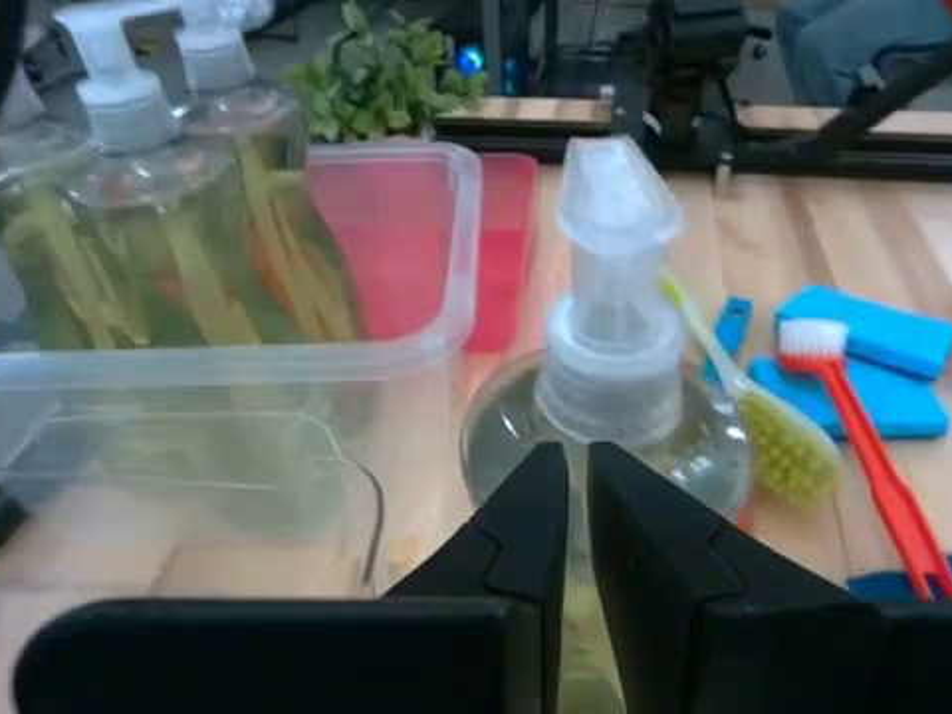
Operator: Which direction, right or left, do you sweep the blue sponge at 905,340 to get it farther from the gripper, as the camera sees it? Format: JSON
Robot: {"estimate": "right"}
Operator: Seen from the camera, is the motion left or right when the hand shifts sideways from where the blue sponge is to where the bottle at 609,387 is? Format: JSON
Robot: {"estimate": "left"}
